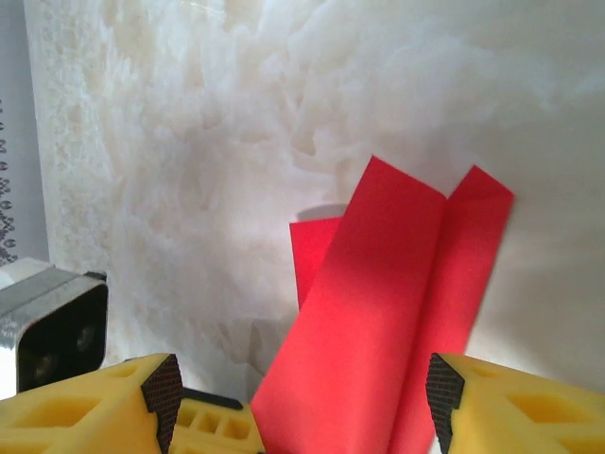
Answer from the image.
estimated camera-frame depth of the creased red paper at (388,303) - 11.2 cm.
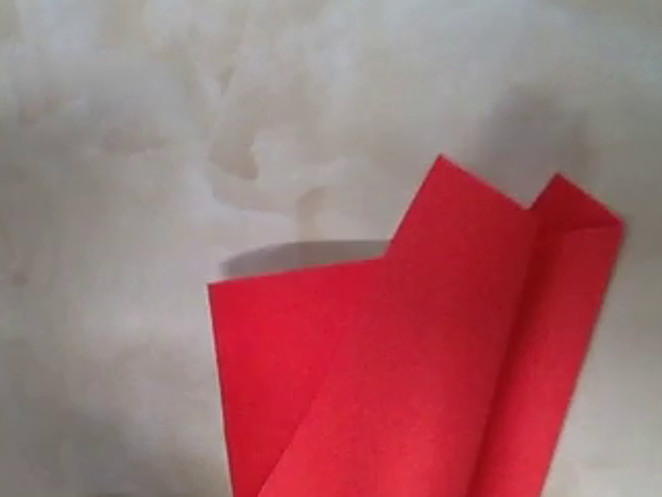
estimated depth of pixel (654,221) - 12.8 cm.
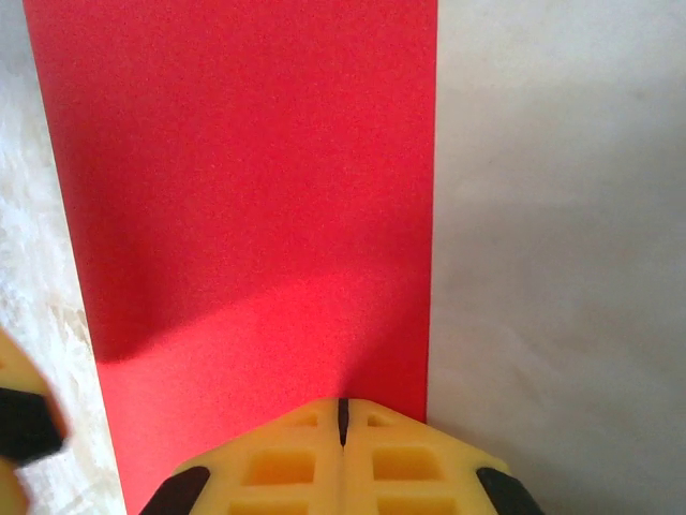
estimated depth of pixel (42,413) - 7.6 cm.
